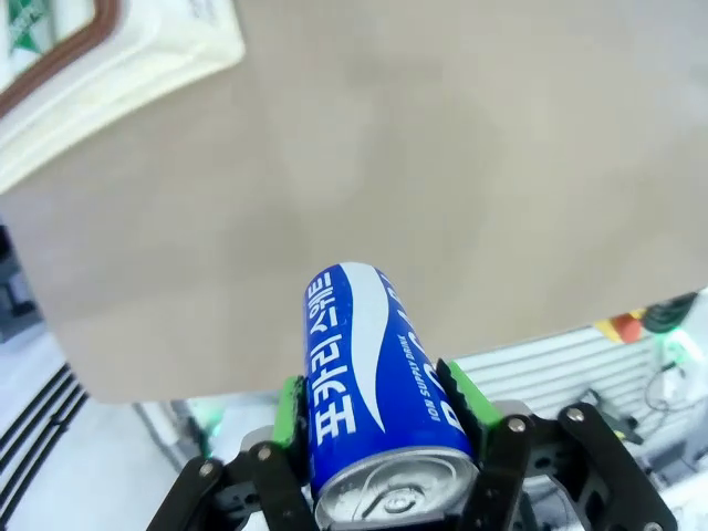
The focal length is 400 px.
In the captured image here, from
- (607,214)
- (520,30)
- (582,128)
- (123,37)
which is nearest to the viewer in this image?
(123,37)

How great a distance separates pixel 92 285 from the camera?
412mm

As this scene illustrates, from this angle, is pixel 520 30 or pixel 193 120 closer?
pixel 520 30

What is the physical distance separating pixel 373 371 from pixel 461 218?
0.269 metres

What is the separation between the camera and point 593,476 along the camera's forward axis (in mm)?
83

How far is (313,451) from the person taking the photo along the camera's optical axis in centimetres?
11.4

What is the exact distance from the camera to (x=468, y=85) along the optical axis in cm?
31.9

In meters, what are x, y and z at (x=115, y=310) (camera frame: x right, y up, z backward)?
(-0.291, -0.047, -0.423)

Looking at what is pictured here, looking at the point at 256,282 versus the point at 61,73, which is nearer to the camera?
the point at 61,73

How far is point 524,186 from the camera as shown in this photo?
353 millimetres

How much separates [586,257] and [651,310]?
0.903 feet

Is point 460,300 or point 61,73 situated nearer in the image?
point 61,73

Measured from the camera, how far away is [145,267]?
399 mm

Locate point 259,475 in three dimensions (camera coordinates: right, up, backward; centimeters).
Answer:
(-2.6, -5.5, -9.7)

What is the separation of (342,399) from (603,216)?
36.7 cm

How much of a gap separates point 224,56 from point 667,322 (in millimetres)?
709

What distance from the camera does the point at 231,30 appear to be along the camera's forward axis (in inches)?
11.12

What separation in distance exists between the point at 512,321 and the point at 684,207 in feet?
0.829

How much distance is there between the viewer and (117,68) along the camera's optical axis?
0.616 feet

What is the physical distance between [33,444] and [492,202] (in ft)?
4.054

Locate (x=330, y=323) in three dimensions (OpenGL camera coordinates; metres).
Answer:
(-0.011, -0.021, -0.165)

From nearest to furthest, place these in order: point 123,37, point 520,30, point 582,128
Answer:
1. point 123,37
2. point 520,30
3. point 582,128

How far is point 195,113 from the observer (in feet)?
1.096
